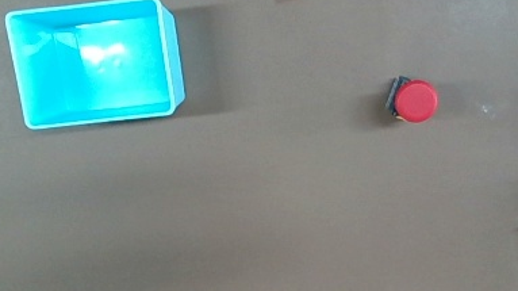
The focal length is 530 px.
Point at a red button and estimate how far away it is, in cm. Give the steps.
Location: (415, 102)
Endpoints: (394, 101), (437, 101)
Apparent size = 437 - 394 = 43 px
Physical size: about 4.0 cm
Distance = focal length * physical size / apparent size = 530 * 4.0 / 43 = 49.3 cm
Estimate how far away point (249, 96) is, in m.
0.554
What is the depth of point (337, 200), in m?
0.572
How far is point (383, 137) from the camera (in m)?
0.560
